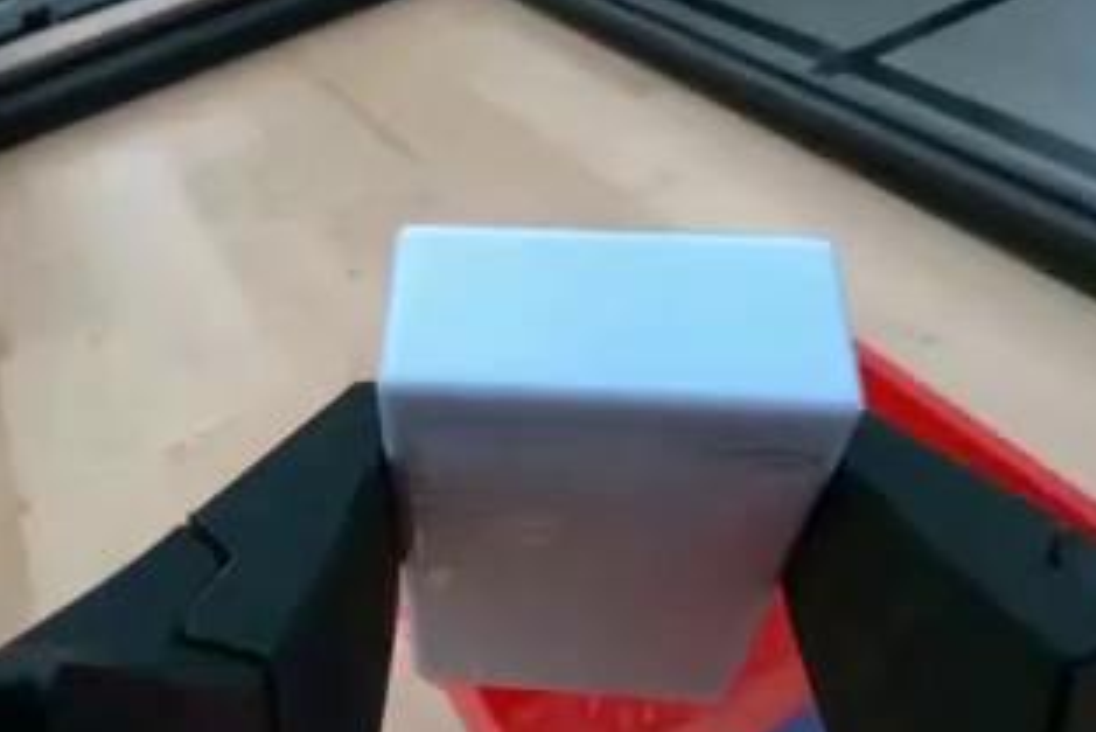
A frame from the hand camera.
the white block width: 3.3 centimetres
